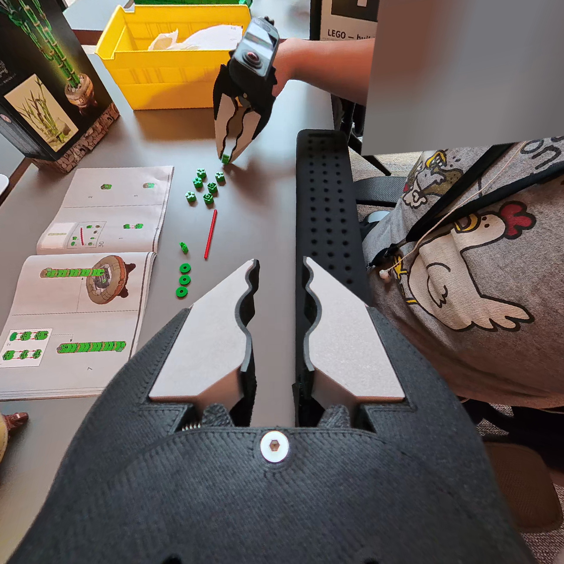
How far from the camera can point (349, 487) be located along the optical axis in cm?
4.5

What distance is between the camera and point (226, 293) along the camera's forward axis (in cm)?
10.3

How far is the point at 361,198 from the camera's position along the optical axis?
55.4 centimetres

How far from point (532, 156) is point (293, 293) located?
0.270 meters

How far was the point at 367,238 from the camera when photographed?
42.6 cm

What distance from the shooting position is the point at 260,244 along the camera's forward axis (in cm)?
37.6

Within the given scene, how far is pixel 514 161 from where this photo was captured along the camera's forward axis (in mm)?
213

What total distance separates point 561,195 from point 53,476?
527 mm

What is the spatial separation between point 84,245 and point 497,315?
52.8cm

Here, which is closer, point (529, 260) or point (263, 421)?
point (529, 260)

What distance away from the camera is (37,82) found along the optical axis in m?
0.362

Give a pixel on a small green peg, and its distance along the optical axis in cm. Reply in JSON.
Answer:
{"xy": [183, 248], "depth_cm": 35.7}

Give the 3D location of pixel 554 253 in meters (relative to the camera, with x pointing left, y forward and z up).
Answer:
(-0.210, 0.182, 0.022)

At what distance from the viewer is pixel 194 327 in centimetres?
8.5

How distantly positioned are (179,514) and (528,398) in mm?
409

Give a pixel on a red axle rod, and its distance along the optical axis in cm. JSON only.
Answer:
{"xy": [210, 234], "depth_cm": 37.7}

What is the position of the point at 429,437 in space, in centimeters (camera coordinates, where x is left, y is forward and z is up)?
(-3.4, 5.5, -3.6)

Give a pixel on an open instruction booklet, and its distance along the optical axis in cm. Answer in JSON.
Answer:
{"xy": [79, 274], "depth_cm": 33.3}

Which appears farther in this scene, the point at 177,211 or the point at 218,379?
the point at 177,211

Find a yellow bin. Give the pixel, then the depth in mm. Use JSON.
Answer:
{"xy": [171, 64], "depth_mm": 450}

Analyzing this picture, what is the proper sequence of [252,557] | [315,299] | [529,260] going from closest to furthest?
[252,557] → [315,299] → [529,260]
